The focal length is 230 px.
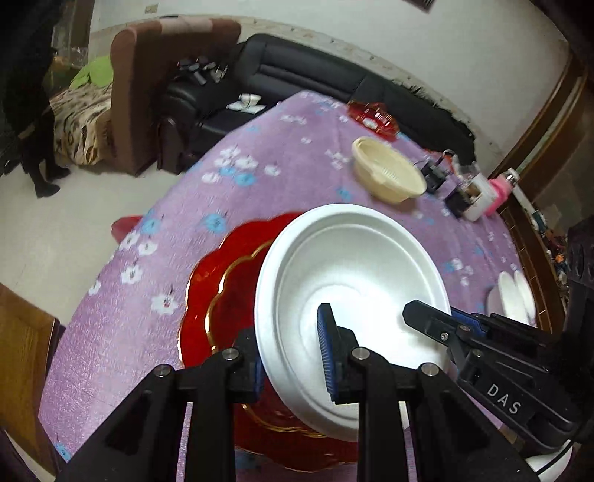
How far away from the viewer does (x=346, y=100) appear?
1179 mm

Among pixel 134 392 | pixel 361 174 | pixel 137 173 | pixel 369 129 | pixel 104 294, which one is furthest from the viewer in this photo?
pixel 137 173

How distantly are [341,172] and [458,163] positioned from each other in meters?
1.28

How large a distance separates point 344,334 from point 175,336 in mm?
127

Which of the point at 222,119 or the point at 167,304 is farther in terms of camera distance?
the point at 222,119

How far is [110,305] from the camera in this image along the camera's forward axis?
0.14 m

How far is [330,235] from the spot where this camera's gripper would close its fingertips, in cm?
4.9

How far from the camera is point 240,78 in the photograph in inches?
44.22

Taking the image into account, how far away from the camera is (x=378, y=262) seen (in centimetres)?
15.5

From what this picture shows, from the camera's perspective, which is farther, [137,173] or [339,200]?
[137,173]

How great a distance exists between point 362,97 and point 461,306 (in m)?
1.36

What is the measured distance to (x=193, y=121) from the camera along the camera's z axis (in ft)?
3.05

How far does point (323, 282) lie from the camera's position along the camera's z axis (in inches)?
5.69

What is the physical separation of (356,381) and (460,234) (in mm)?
477

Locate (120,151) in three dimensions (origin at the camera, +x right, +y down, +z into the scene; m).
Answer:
(-1.017, -0.568, 0.936)

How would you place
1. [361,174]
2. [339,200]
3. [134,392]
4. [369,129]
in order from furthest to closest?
[369,129], [361,174], [339,200], [134,392]

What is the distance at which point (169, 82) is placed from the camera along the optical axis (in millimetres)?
812

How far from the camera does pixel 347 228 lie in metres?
0.14

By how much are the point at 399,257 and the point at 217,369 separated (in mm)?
135

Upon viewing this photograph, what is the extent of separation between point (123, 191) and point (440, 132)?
81.46 inches

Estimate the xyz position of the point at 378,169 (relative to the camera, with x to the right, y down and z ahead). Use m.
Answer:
(0.157, -0.155, 0.398)

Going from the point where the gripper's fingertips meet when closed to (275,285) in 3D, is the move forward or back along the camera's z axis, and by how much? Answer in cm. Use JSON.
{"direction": "back", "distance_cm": 3.8}

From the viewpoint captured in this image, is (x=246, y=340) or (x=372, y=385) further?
(x=246, y=340)

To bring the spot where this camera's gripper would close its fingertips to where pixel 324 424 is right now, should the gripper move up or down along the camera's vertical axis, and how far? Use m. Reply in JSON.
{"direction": "down", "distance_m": 0.038}

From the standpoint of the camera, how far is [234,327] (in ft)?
0.50

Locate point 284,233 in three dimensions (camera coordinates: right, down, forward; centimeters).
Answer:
(-0.6, -0.8, 11.0)

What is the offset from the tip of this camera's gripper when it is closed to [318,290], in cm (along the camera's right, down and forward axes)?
(1.4, -0.9, 1.2)
